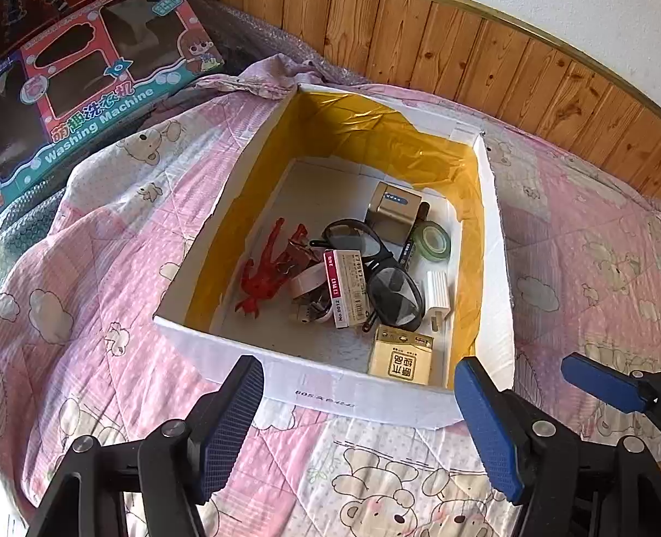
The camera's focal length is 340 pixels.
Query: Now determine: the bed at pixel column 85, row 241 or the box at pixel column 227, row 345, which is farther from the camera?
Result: the bed
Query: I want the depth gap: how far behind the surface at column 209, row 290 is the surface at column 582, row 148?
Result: My estimate is 26.7 centimeters.
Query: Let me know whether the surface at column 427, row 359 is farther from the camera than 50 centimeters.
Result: Nope.
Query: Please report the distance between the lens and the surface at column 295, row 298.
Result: Maybe 31.9 centimeters.
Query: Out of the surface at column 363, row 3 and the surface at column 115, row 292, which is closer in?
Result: Going with the surface at column 115, row 292.
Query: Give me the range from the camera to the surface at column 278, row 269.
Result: Somewhere near 33.4 centimeters.
